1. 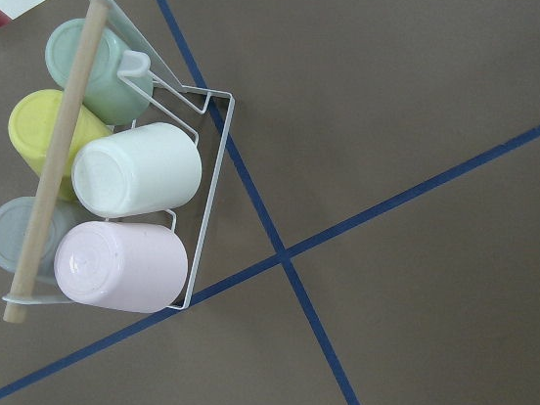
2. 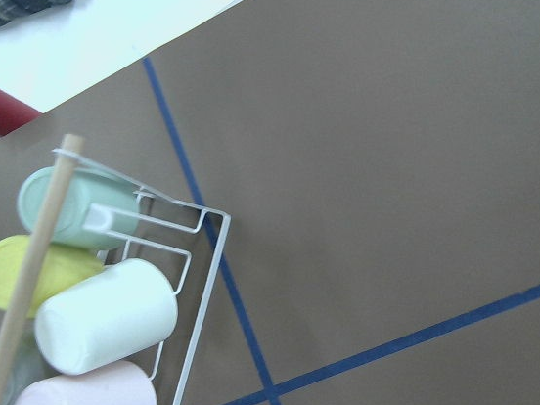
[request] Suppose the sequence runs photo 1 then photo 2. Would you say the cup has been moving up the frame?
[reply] No.
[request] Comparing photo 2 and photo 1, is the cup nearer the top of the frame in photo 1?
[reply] Yes.
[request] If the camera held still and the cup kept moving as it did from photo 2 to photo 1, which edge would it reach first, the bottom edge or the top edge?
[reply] The top edge.
